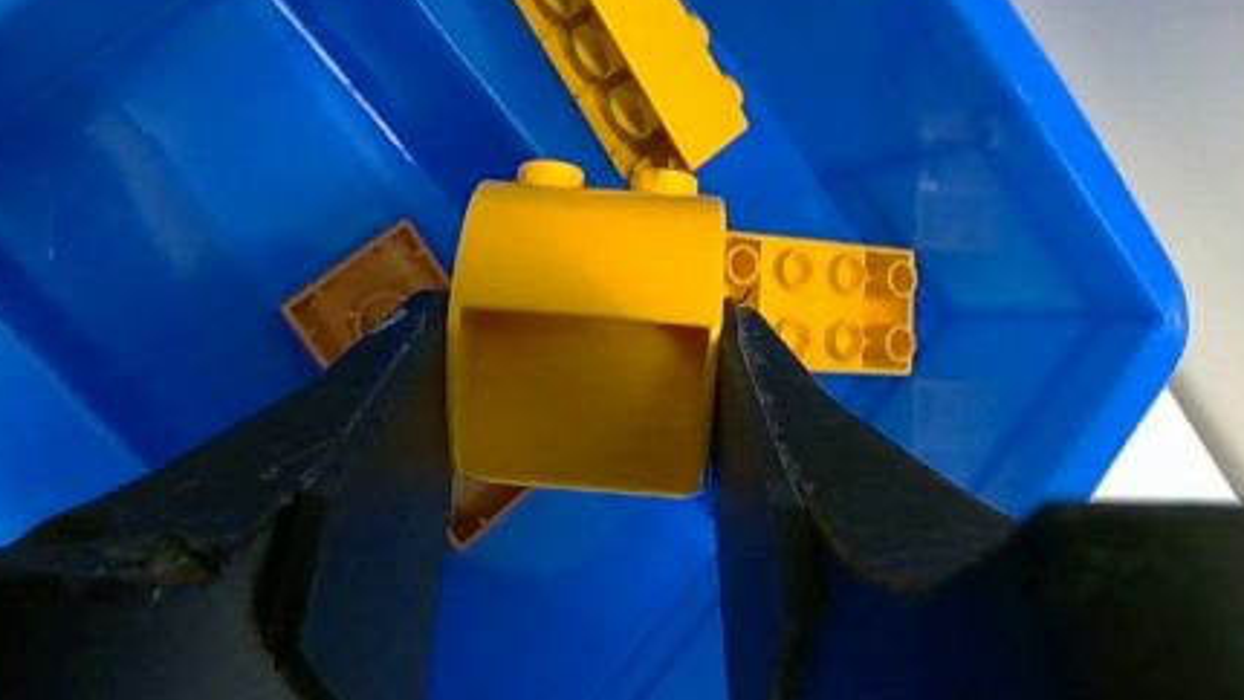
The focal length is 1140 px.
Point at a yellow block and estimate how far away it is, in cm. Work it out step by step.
Position in the image: (582, 336)
Opposite edges: (572, 486), (595, 189)
Size in pixels = sqrt((595 - 572)**2 + (486 - 189)**2) = 298 px
Actual size ~ 3.7 cm
Depth = focal length * actual size / size in pixels = 1140 * 3.7 / 298 = 14.2 cm
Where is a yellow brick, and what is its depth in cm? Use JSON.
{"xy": [620, 30], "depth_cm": 24.2}
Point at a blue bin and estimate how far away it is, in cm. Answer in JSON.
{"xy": [137, 192], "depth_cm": 22.3}
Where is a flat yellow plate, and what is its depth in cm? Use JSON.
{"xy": [828, 305], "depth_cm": 27.9}
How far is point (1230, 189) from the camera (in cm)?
29.7
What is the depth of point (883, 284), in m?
0.283
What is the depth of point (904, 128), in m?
0.263
